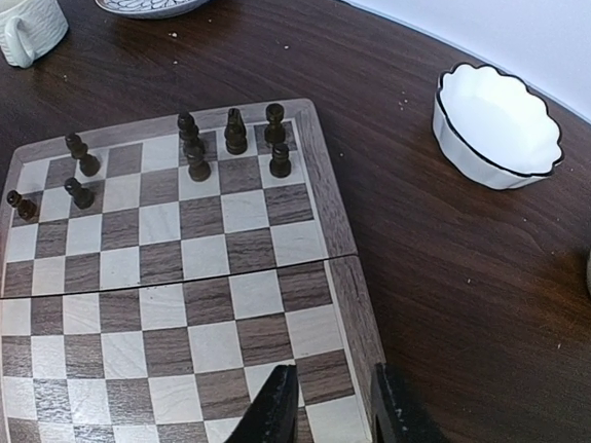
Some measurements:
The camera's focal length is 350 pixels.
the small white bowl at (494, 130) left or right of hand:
right
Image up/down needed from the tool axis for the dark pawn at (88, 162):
up
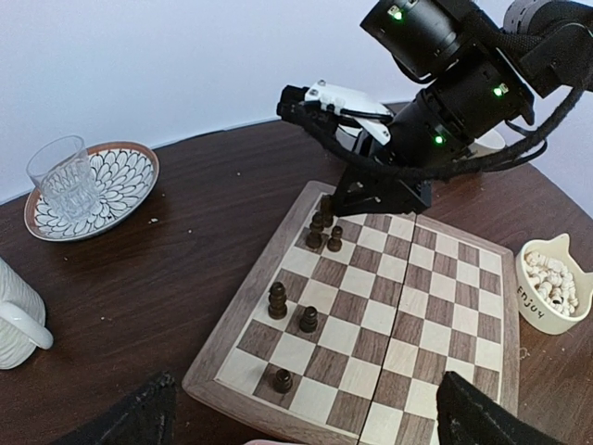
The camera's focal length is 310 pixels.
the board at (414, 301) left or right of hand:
right
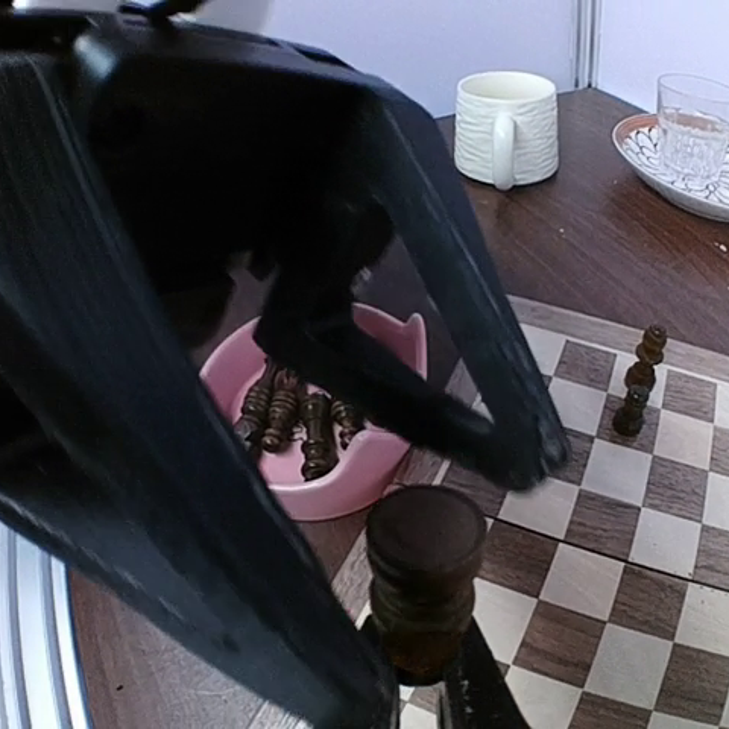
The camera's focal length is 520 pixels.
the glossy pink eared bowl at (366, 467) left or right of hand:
left
